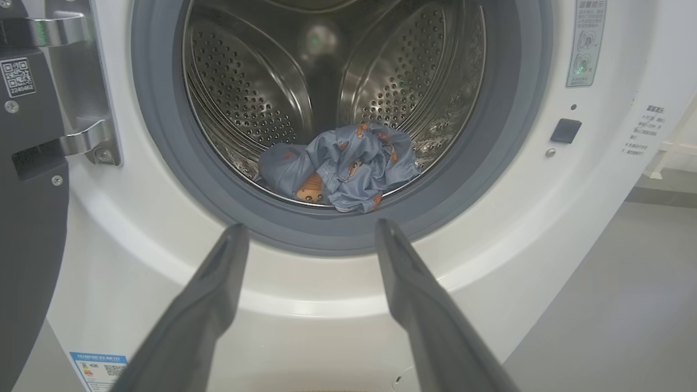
Prompt: Who is nearer to the camera, the surface at column 392, row 65 or the surface at column 509, row 19?
Response: The surface at column 509, row 19.

Prompt: What's the as-the-crow-flies distance from the surface at column 509, row 19 to the surface at column 392, row 65?
Response: Roughly 14.3 in.

Prompt: How far into the scene is the surface at column 47, row 303, counting from the camera?
Response: Roughly 8.5 in.

Prompt: in the picture how much farther away the surface at column 341, row 204 is than the surface at column 55, row 55
Response: Roughly 7.8 in.

Prompt: Next, the distance between the surface at column 341, row 204 and the surface at column 367, row 293.
Response: Roughly 4.3 in.

Prompt: Please tell me whether the surface at column 367, row 293 or the surface at column 601, row 157 is farther from the camera.
Response: The surface at column 367, row 293.

Prompt: Could you tell me how far apart the surface at column 47, row 303 and the surface at column 55, row 55 really are?
Response: Roughly 7.0 in.

